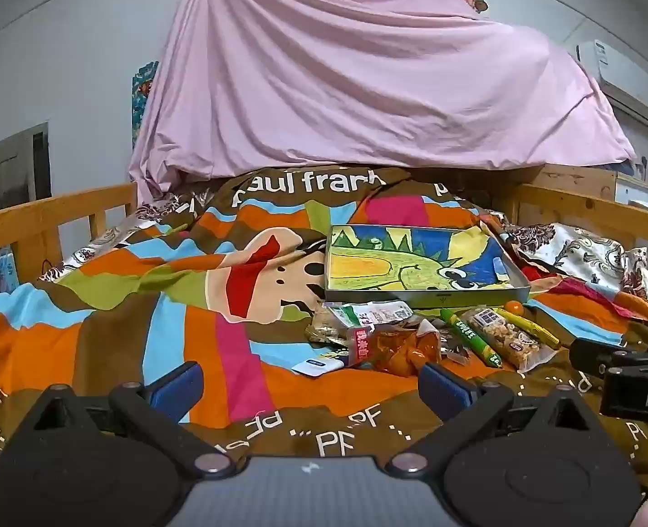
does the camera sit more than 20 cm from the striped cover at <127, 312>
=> Yes
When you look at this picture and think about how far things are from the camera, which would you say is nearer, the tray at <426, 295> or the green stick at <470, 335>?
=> The green stick
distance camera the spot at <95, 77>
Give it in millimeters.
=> About 985 mm
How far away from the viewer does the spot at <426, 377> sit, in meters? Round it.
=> About 0.12 m
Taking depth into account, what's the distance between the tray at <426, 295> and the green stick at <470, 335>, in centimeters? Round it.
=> About 12 cm
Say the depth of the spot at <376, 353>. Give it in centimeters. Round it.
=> About 34 cm
